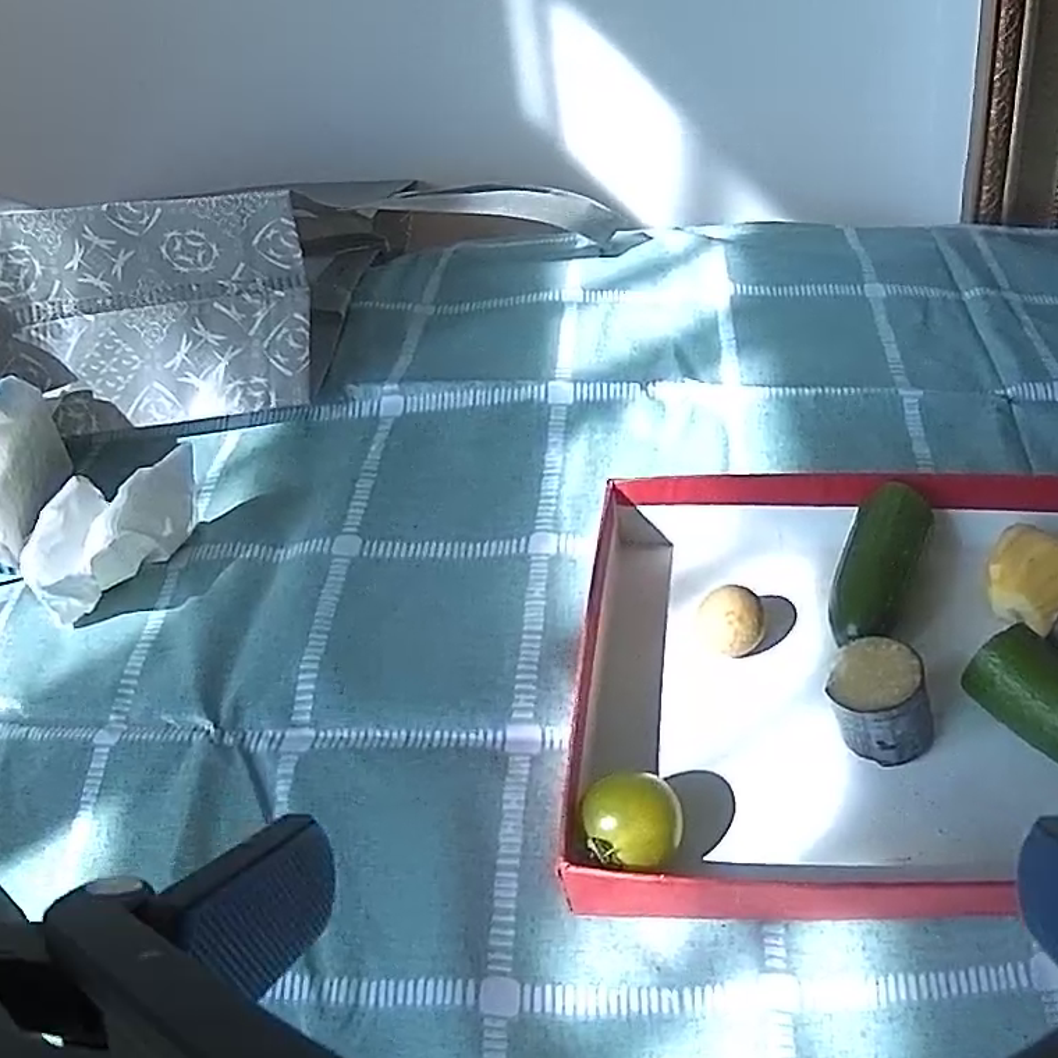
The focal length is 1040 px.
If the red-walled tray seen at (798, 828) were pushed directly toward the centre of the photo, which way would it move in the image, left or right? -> Left.
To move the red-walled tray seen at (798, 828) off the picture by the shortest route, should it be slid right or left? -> Right.
